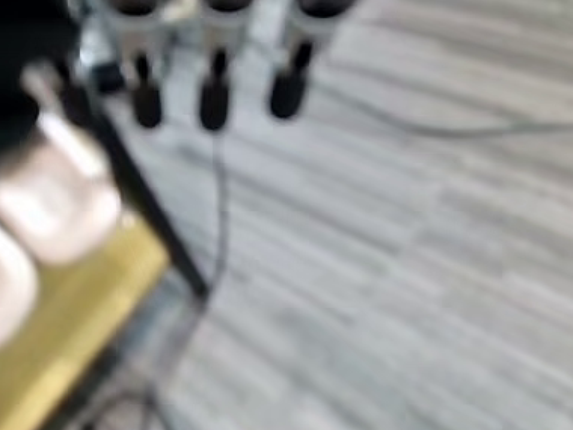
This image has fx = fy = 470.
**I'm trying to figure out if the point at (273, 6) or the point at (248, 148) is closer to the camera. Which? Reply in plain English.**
For the point at (273, 6) versus the point at (248, 148), closer to the camera is the point at (248, 148).

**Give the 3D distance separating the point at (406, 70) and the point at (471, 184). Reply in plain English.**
The straight-line distance between the point at (406, 70) and the point at (471, 184) is 244 millimeters.

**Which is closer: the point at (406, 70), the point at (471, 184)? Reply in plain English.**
Between the point at (406, 70) and the point at (471, 184), the one closer to the camera is the point at (471, 184).

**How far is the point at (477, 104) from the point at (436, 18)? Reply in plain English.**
distance from the point at (477, 104) to the point at (436, 18) is roughly 209 millimeters

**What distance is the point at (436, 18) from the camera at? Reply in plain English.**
Along the camera's viewing axis, the point at (436, 18) is 917 millimeters out.

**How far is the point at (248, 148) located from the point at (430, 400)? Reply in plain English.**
The point at (248, 148) and the point at (430, 400) sit about 453 millimeters from each other.

